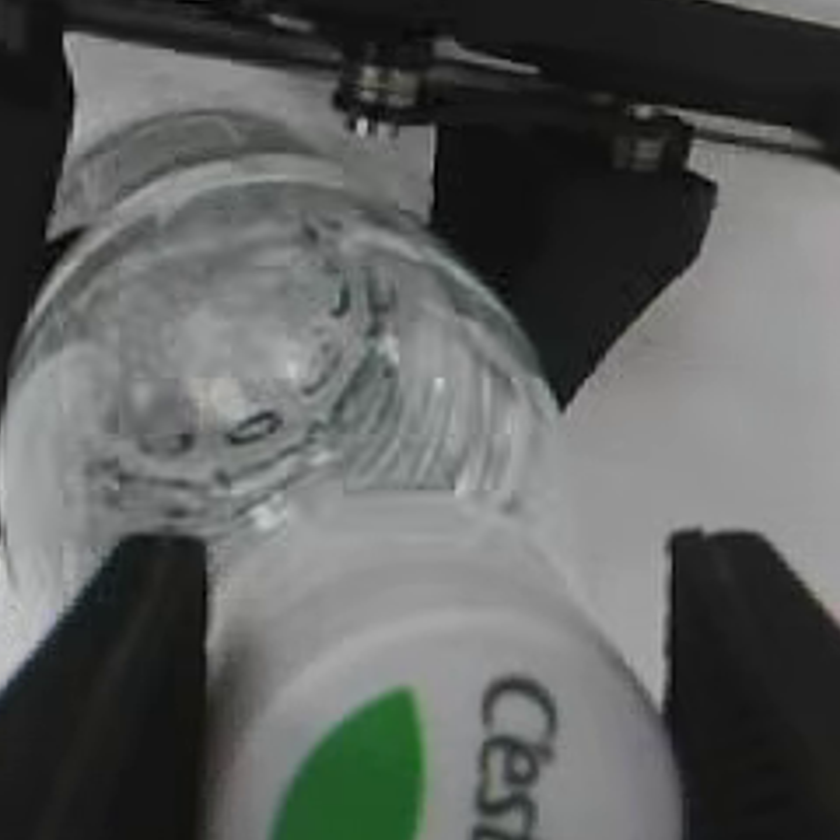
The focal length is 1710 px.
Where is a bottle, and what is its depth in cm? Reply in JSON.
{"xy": [264, 369], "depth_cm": 16.2}
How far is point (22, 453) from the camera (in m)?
0.168
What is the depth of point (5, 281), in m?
0.174
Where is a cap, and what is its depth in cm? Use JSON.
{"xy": [442, 789], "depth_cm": 10.2}
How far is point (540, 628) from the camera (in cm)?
10.5
